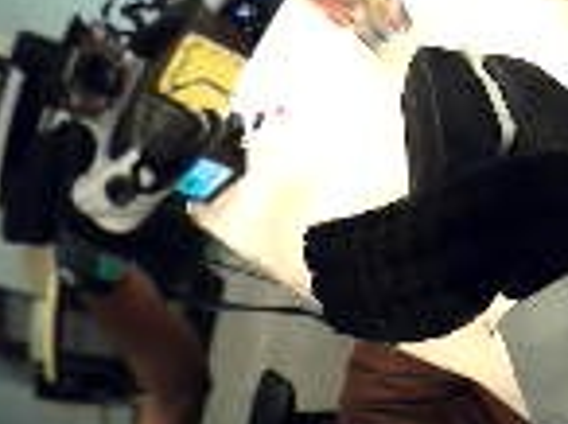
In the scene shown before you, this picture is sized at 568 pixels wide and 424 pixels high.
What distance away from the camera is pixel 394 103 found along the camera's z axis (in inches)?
12.96

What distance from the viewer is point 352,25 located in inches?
13.68

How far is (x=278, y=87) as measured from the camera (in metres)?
0.566

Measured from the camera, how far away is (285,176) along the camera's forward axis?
0.446 m

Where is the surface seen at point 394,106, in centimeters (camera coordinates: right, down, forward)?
(12.5, -12.7, 32.7)

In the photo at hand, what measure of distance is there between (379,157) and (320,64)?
255mm

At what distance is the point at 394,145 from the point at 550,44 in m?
0.204

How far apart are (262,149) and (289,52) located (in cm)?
23.2

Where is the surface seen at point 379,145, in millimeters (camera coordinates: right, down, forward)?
(106, -77, 328)

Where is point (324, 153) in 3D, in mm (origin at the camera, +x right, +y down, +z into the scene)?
(51, -78, 396)

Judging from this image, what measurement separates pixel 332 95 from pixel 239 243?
26.7 centimetres

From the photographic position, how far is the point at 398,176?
294mm

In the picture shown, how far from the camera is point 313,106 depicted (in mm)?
454

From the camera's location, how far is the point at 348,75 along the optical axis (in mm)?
417

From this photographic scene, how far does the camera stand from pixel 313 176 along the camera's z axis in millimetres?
400

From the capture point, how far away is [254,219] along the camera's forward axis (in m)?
0.474
